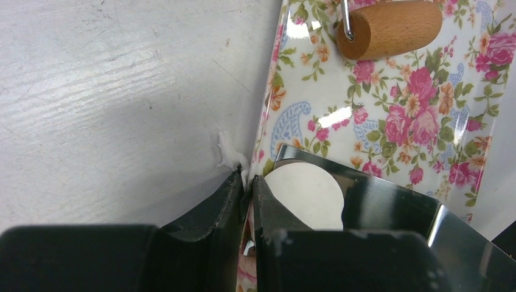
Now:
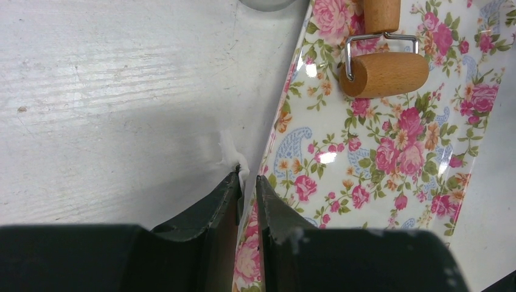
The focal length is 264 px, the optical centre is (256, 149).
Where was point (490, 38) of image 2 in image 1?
out of view
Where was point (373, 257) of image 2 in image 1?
on the gripper
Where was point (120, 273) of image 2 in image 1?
on the gripper
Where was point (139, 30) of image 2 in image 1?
out of view
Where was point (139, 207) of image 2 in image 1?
hidden
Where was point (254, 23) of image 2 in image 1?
out of view
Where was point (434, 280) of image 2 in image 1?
on the gripper
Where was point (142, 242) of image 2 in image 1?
on the gripper
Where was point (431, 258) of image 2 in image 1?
on the gripper
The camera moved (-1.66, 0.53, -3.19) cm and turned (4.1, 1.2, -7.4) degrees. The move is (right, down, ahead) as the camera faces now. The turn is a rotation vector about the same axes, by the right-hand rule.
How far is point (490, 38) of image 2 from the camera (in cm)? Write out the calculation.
Match in image 1: out of view, so can't triangulate
Depth ≈ 25.0 cm
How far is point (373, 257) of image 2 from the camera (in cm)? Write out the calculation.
Match in image 1: it moves with the camera, so can't triangulate
Depth ≈ 3.1 cm
